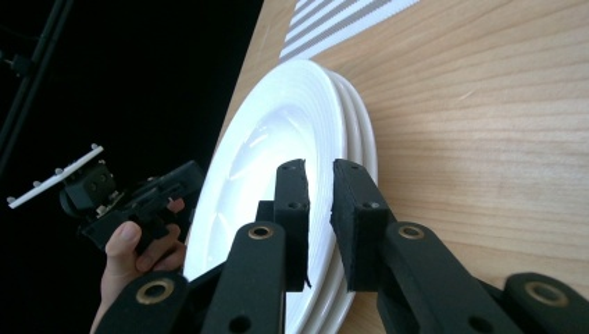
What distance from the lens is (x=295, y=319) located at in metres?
0.122

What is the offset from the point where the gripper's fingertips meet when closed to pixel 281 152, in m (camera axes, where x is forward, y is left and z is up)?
(0.121, 0.019, 0.018)

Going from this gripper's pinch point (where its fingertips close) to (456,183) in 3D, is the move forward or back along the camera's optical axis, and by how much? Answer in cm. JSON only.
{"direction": "forward", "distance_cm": 2.4}

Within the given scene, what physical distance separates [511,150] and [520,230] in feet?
0.104

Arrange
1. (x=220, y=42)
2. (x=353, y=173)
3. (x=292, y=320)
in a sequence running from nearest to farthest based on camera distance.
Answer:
(x=353, y=173) → (x=292, y=320) → (x=220, y=42)

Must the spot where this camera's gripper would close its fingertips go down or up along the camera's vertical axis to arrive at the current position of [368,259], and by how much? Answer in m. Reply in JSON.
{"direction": "down", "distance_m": 0.017}

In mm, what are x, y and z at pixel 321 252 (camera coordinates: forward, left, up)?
(110, -10, -31)

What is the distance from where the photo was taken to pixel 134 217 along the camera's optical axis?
296 mm

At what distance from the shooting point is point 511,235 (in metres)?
0.112

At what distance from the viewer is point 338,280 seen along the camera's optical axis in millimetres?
111

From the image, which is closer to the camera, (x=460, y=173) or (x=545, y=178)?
(x=545, y=178)

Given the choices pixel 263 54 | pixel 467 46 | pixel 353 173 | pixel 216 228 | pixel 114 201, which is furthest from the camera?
pixel 263 54

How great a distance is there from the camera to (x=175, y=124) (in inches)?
45.06

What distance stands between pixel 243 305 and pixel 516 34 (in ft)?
0.522

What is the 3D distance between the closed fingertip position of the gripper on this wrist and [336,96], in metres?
0.044

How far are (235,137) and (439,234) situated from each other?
188mm

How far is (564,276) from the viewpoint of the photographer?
3.81 inches

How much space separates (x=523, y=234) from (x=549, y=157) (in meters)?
0.030

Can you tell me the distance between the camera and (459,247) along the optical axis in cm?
12.7

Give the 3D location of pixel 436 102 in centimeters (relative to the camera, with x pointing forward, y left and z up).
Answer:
(15.9, -7.6, 3.4)

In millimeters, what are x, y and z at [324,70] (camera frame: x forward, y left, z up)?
(164, -16, 52)

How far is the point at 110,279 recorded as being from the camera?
29.7 cm

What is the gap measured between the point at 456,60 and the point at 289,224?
137 millimetres

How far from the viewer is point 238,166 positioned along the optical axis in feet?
0.888

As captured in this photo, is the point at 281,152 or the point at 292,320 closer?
the point at 292,320

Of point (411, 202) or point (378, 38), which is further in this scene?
point (378, 38)

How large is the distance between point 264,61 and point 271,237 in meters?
0.401
